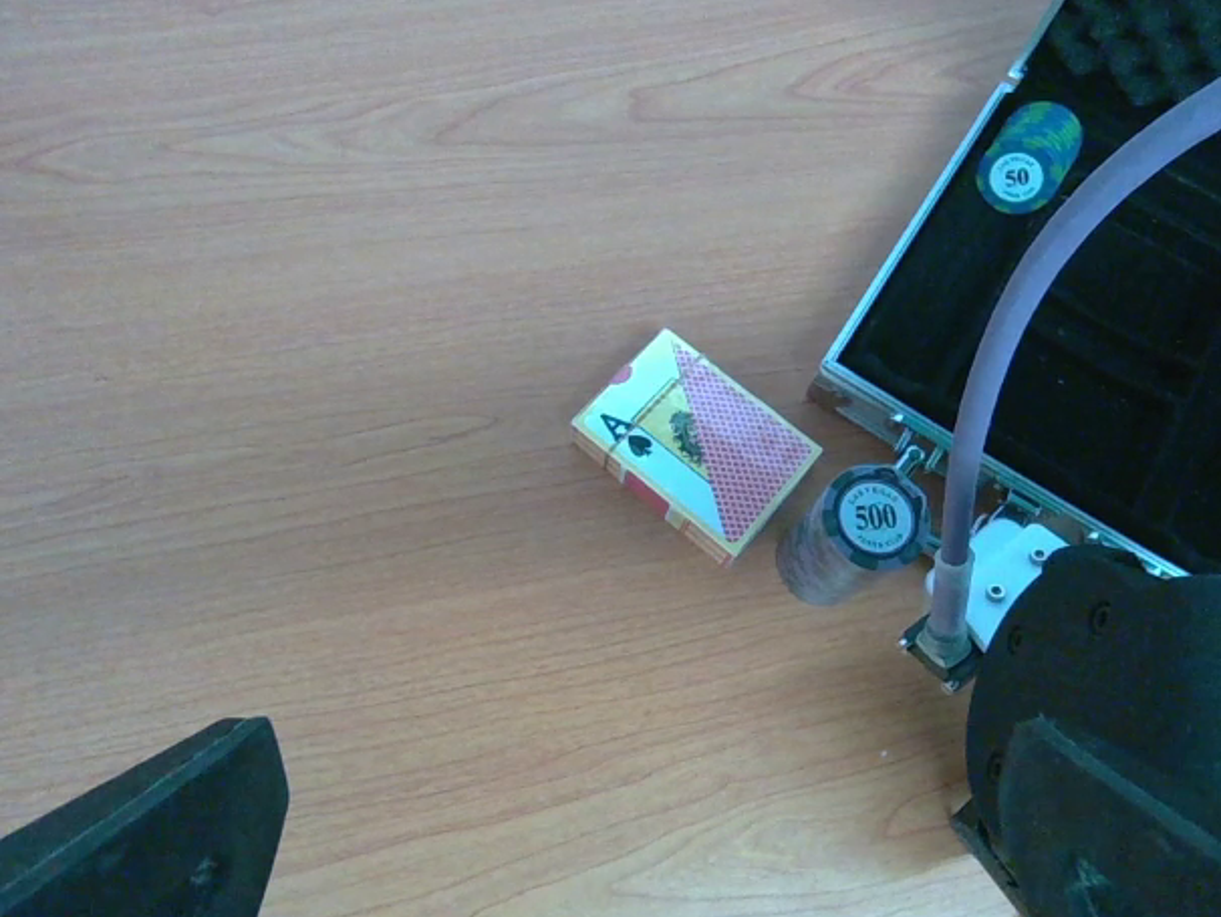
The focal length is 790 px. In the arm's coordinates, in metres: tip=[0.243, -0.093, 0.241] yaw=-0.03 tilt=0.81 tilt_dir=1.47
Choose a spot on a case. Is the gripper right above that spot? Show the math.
Case: pixel (1143, 404)
Going straight down, the gripper lands at: (596, 782)
Offset right in the image ≈ 0.252 m
Offset up in the image ≈ 0.167 m
Image right, in the arm's axes = (cos(yaw), sin(yaw)) = (cos(-0.03), sin(-0.03)) = (1.000, -0.030)
Image up, in the arm's axes = (-sin(yaw), cos(yaw)) = (0.030, 1.000)
Move = offset right * image right + offset up * image up = 0.252 * (1.000, -0.030) + 0.167 * (0.030, 1.000) = (0.257, 0.159) m
New position = tip + move = (0.243, -0.093) + (0.257, 0.159) = (0.500, 0.066) m
Length of the move = sqrt(0.257^2 + 0.159^2) = 0.302 m
Lined up (within 0.02 m)? 0.302 >= 0.02, so no
